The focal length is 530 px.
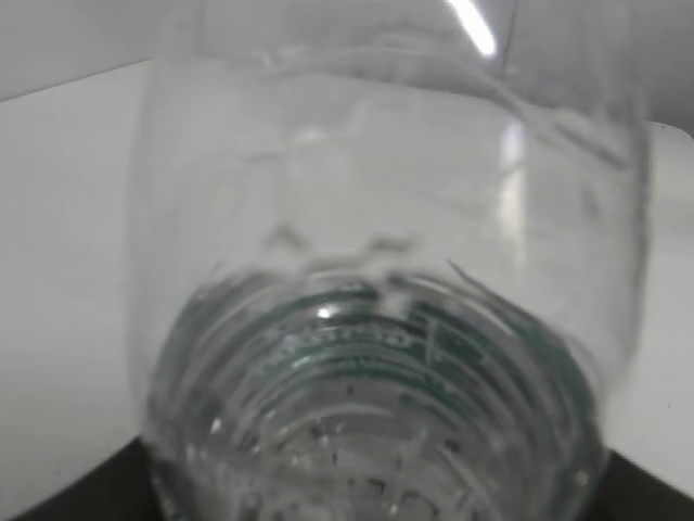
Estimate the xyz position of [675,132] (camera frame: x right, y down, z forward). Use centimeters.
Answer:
(34.7, -11.6, 57.0)

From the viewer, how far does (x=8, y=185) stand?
0.957 ft

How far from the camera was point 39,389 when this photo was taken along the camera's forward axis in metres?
0.169

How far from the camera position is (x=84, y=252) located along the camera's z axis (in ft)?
0.809

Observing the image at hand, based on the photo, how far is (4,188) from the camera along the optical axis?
287mm

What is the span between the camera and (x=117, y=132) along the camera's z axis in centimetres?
39.4

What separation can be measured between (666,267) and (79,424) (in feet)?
1.063

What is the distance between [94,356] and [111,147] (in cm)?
22.5

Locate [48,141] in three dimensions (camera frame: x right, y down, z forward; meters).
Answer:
(-0.200, -0.068, 0.361)

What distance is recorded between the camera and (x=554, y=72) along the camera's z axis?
0.571 m

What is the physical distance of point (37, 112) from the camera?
411 mm

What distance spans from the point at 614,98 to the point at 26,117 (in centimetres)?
54.4

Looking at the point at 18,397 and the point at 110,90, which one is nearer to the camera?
the point at 18,397

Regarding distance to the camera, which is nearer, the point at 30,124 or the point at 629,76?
the point at 30,124

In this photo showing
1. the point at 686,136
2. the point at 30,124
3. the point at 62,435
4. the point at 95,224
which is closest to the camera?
the point at 62,435

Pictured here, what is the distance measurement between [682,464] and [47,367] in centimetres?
23.0

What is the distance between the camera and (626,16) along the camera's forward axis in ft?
1.878

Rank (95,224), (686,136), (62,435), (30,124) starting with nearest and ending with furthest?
1. (62,435)
2. (95,224)
3. (30,124)
4. (686,136)

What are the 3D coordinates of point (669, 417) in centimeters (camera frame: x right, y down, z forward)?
(13.4, 7.3, 22.4)

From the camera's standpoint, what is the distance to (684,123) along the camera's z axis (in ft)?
1.982

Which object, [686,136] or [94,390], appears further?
[686,136]

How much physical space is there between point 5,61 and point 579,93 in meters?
0.532

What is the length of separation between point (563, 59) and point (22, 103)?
516 millimetres
